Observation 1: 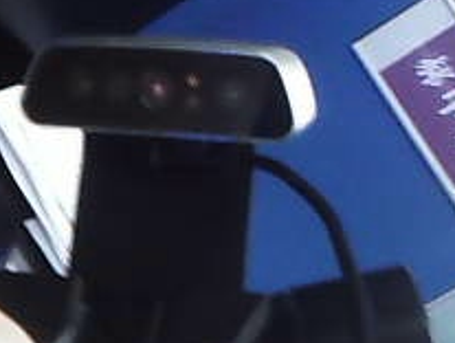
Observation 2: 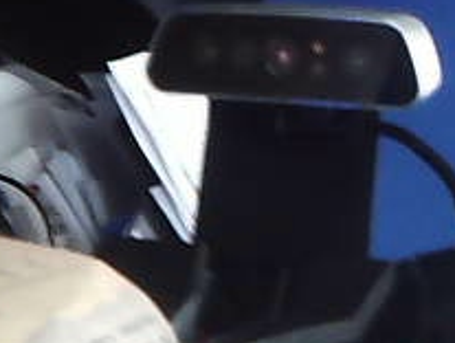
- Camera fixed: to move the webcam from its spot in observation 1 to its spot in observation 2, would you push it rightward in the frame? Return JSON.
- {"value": "yes"}
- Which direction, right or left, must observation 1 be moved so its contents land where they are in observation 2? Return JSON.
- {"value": "right"}
